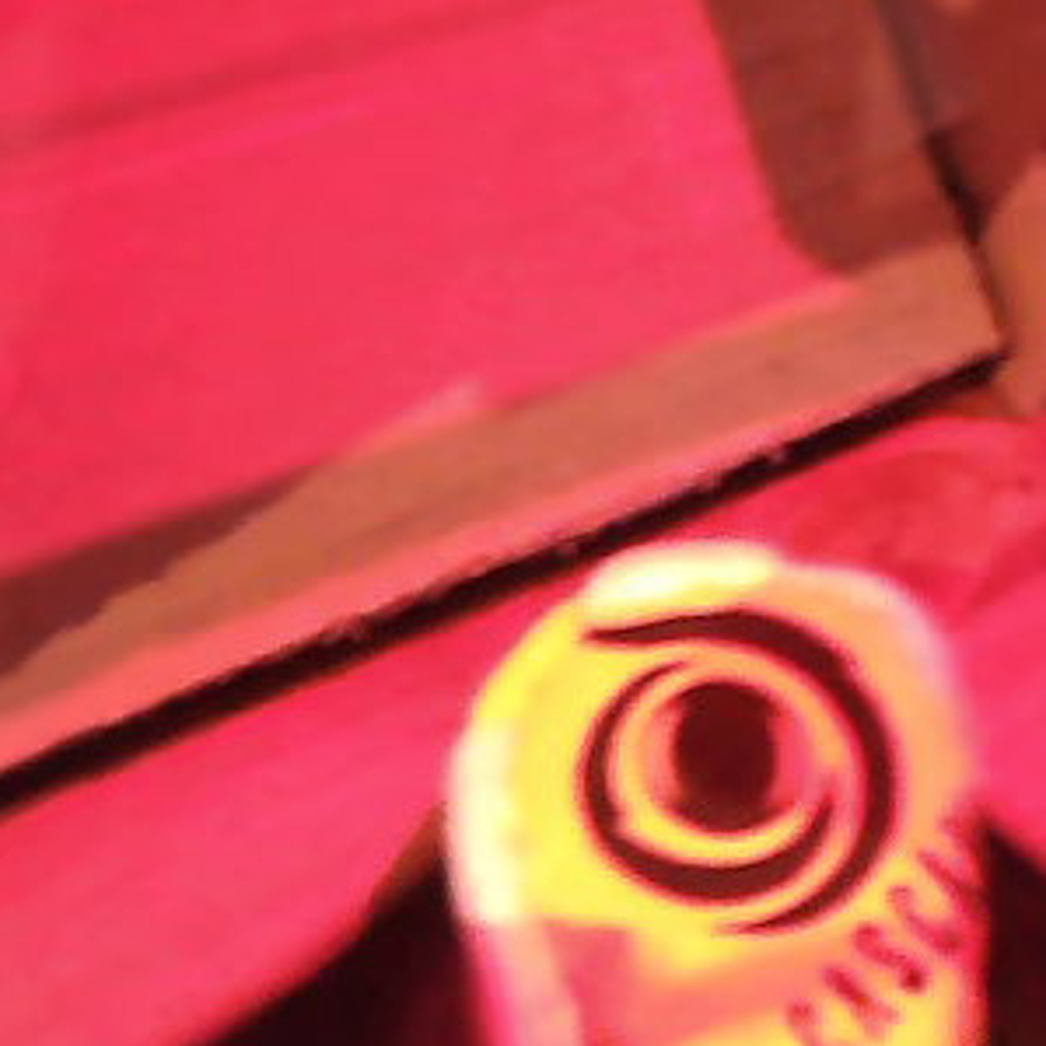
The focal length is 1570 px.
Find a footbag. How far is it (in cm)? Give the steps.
Location: (722, 925)
Edges: (464, 938), (985, 912)
Size in the image = √((985 − 464)² + (938 − 912)²) = 522 px
Real size ≈ 3.2 cm
Distance from the camera = focal length × real size ÷ size in the image = 1570 × 3.2 ÷ 522 = 9.6 cm
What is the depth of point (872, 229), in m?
0.17
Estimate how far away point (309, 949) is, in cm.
13.7
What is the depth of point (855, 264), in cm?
16.9
